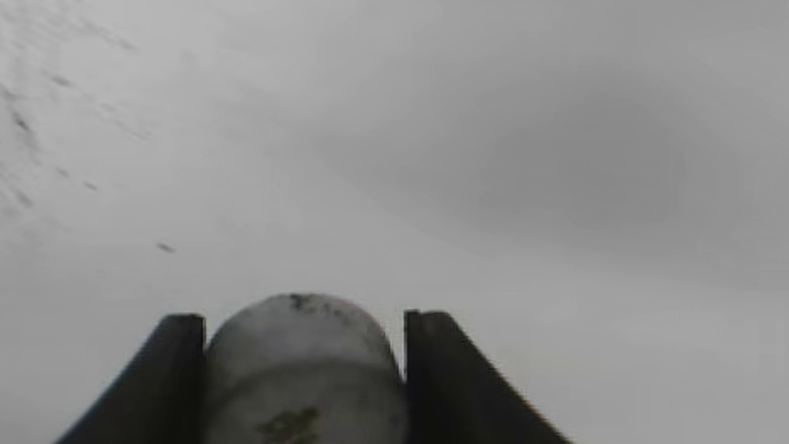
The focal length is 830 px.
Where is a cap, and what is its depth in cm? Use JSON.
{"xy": [299, 402], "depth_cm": 10.4}
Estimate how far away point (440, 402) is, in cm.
9.3
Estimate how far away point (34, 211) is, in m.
0.250
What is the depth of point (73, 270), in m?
0.259
